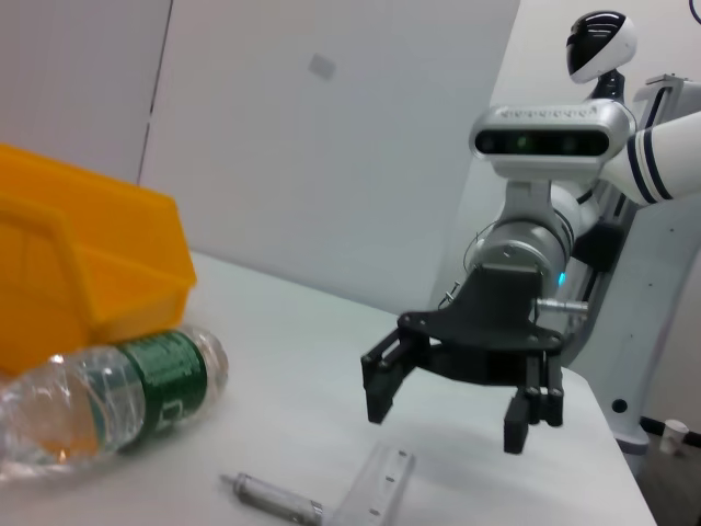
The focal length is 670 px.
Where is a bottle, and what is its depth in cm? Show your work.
Pixel: (101, 399)
Endpoints: (96, 346), (121, 449)
Size in the image = sqrt((121 - 96)**2 + (449 - 346)**2) = 106 px
Real size ~ 5.9 cm
Distance from the camera = focal length * real size / size in the image = 670 * 5.9 / 106 = 37.3 cm
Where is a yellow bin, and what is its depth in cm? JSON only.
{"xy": [95, 263], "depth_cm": 53.7}
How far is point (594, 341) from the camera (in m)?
1.92
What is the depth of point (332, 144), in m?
0.80
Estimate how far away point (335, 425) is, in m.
0.50
